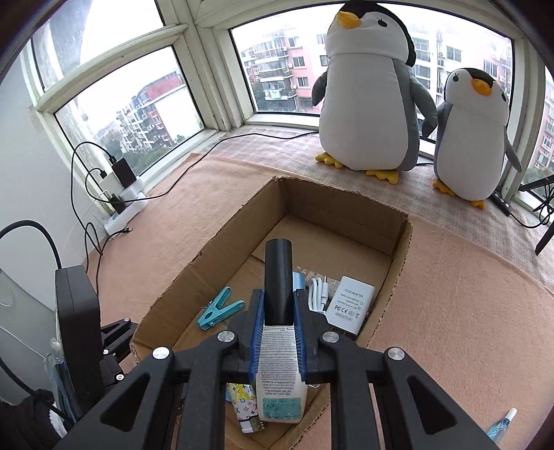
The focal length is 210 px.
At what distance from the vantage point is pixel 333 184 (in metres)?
0.324

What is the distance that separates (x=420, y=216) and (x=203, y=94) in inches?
23.66

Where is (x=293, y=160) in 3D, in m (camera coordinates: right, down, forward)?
(0.029, -0.152, 0.390)

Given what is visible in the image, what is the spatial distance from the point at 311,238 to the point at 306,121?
354 millimetres

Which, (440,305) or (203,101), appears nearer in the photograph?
(440,305)

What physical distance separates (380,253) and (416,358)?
0.125 metres

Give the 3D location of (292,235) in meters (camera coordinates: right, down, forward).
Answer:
(0.018, -0.005, 0.267)

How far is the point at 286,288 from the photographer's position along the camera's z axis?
11.8cm

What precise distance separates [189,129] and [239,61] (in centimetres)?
25.2

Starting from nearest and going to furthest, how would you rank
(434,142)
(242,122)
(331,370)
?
(331,370), (434,142), (242,122)

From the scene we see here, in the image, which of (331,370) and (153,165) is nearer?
(331,370)

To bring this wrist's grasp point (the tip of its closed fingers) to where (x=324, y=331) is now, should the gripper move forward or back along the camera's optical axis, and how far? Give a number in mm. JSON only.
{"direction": "back", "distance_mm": 45}

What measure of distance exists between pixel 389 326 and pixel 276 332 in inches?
4.45

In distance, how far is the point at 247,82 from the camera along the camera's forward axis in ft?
1.580

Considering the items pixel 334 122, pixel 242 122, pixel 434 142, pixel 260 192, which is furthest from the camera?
pixel 242 122

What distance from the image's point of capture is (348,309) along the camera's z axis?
173 millimetres

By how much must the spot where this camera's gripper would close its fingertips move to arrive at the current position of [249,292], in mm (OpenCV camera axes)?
(-34, 22, 105)

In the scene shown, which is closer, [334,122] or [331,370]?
[331,370]

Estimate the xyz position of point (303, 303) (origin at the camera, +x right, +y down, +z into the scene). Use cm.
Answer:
(1.3, 3.3, 10.7)

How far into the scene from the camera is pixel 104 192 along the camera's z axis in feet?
1.143

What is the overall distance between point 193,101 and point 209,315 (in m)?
0.591

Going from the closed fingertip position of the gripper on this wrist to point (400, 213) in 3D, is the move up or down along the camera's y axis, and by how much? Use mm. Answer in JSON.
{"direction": "up", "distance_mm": 62}

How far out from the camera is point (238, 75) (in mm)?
451

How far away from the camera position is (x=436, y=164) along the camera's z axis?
261mm

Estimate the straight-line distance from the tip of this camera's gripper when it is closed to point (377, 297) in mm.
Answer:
114

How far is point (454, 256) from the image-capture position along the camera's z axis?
20.0 cm

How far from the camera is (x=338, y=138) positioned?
0.305m
